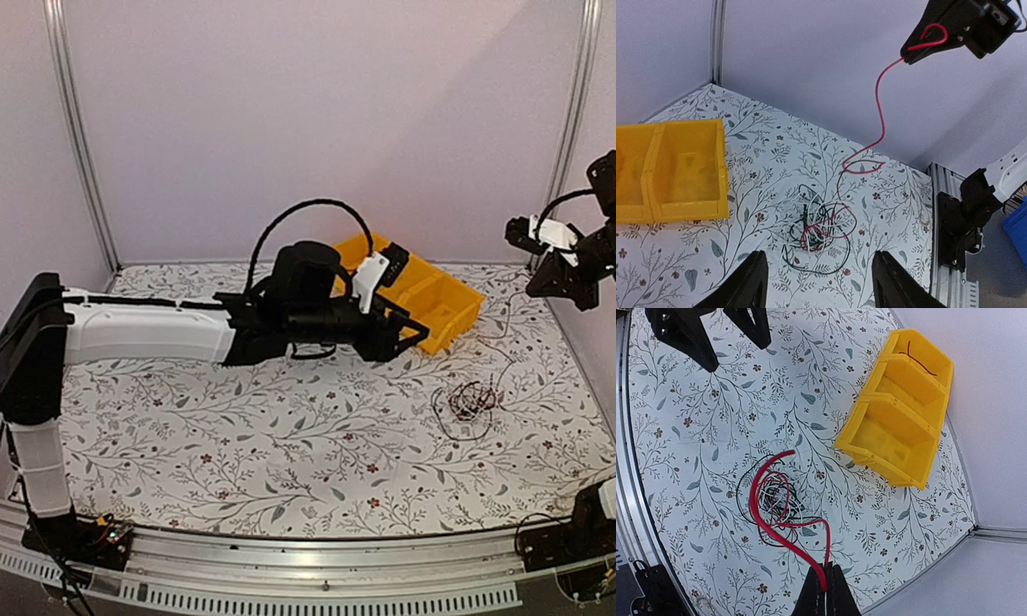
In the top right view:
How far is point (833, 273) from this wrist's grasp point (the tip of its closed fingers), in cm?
24.5

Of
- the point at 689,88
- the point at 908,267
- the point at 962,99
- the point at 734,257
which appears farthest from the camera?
the point at 689,88

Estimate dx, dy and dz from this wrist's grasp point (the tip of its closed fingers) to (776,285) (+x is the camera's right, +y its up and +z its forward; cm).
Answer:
(-6.1, -13.7, 17.1)

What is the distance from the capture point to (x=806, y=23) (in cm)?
47.7

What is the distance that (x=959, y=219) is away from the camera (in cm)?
36.0

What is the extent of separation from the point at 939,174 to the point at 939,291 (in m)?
0.335

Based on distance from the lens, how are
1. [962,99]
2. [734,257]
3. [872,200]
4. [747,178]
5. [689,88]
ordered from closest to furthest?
[734,257] < [747,178] < [872,200] < [962,99] < [689,88]

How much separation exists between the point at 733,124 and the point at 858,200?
0.331 metres

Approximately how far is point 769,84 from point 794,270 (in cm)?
50.3

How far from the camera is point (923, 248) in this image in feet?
1.186

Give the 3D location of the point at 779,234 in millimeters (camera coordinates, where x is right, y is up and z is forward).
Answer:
(-63, -132, 328)

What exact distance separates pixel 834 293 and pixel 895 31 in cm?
51.9

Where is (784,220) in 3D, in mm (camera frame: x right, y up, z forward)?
(-58, -116, 347)

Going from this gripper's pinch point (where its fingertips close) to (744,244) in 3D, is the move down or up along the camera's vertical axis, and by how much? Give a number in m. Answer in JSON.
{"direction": "down", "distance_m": 0.090}

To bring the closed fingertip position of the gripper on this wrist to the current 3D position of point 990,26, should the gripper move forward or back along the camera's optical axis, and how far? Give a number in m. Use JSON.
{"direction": "forward", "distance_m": 0.041}

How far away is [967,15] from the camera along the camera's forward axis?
12.0cm

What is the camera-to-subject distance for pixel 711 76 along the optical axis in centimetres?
63.8

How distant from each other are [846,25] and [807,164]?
0.332 m

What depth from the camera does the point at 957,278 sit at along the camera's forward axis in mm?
316

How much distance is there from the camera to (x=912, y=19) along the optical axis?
39.1cm

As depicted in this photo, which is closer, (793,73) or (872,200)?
(872,200)

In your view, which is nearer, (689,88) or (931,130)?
(931,130)

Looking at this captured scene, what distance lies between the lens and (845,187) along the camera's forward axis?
0.435 metres

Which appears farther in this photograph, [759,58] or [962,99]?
[759,58]

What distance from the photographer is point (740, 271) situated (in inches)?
2.85

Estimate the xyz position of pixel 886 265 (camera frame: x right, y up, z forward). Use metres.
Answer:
(0.028, -0.048, 0.079)

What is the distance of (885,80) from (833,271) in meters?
0.430
